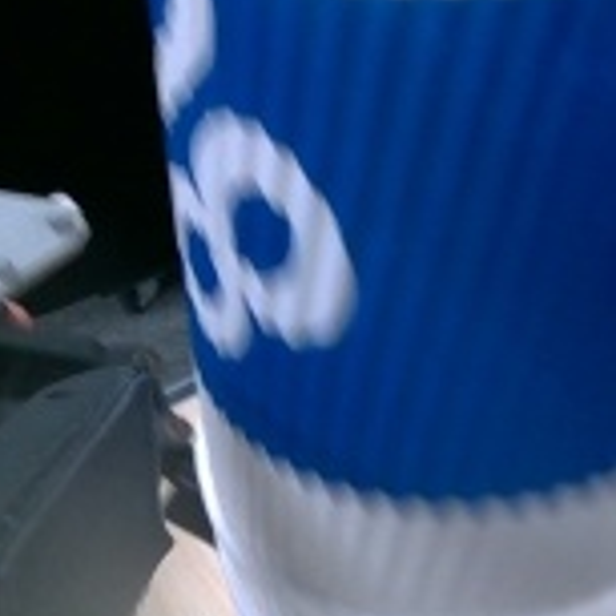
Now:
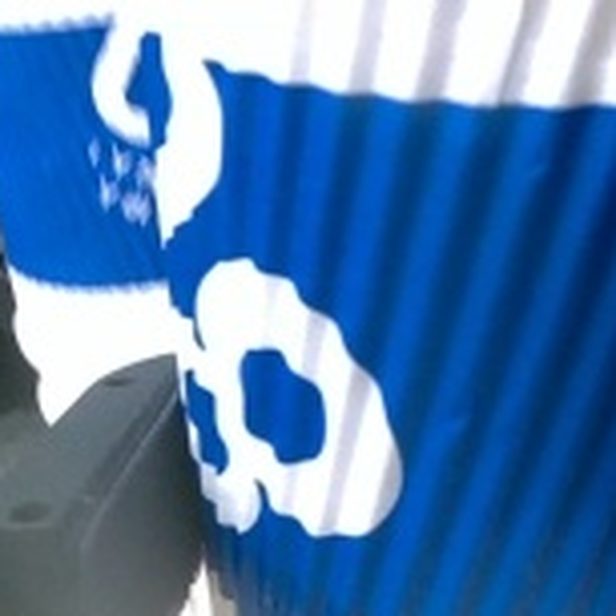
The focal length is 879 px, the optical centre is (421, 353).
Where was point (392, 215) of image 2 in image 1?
moved
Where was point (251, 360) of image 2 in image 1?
moved
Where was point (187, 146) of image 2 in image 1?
moved
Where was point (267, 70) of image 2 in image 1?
moved
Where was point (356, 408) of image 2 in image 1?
moved
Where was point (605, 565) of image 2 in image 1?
moved
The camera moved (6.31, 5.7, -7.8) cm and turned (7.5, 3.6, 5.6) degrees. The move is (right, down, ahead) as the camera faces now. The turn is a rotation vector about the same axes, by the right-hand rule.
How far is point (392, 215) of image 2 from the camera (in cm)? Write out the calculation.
In image 1: it moved, so can't triangulate
Depth ≈ 5.4 cm
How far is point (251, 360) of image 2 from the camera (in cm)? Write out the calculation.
In image 1: it moved, so can't triangulate
Depth ≈ 6.4 cm
